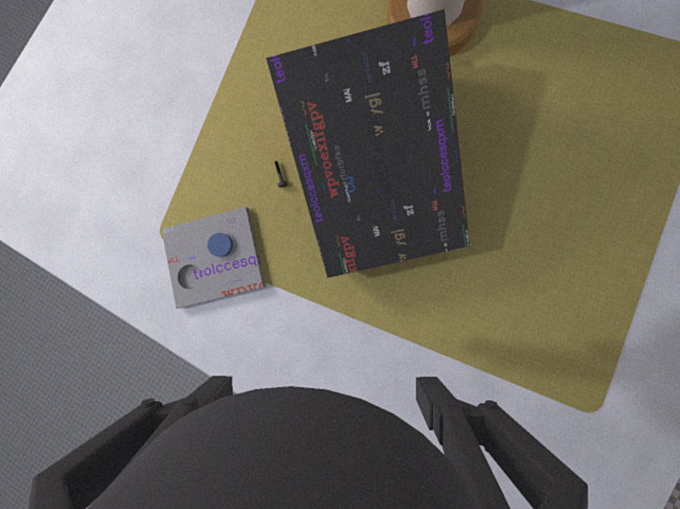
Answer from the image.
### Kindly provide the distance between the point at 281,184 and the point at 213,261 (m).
0.101 m

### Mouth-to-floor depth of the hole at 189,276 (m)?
0.007 m

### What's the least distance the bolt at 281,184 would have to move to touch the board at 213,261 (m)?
0.037 m

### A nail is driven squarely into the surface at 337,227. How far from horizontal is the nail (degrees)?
63 degrees

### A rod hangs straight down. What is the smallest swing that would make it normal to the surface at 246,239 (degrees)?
1 degree

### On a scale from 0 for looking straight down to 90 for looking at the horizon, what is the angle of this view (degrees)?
7 degrees

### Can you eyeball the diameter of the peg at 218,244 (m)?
0.023 m

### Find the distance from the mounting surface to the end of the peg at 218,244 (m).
0.006 m

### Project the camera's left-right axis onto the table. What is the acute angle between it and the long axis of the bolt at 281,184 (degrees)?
73 degrees

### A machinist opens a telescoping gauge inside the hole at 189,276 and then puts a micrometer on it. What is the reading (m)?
0.025 m

